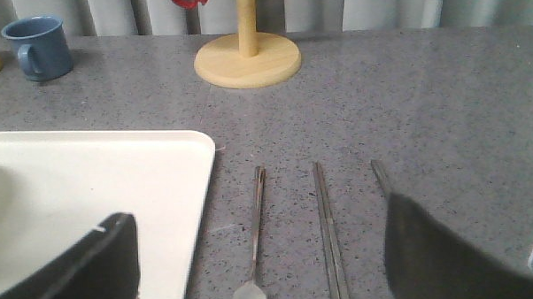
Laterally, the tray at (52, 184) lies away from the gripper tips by 19.8 centimetres left.
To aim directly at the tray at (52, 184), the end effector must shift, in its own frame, down.
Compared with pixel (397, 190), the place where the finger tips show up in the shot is lower.
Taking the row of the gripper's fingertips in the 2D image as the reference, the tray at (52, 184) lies above it.
